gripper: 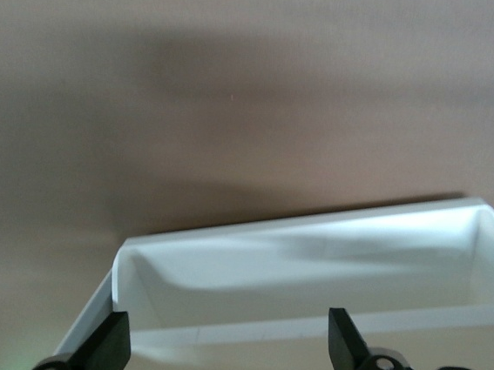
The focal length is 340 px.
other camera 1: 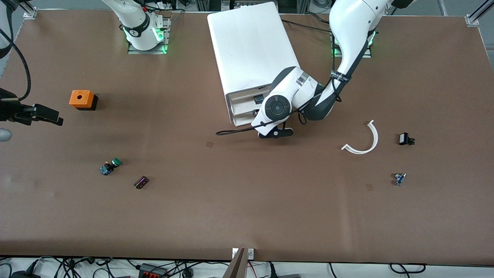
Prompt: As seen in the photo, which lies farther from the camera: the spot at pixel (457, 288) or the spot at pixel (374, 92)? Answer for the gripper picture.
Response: spot at pixel (457, 288)

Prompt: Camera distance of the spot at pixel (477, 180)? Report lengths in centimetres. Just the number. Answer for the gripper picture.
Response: 22.1

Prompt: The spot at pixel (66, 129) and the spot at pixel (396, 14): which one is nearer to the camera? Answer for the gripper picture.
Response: spot at pixel (396, 14)

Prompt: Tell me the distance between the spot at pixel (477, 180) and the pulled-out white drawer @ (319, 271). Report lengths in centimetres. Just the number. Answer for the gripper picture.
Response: 12.3

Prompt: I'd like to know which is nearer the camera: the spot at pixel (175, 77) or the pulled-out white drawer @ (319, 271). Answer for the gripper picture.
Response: spot at pixel (175, 77)

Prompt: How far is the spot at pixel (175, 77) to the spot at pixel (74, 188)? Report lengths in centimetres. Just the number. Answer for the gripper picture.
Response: 11.7

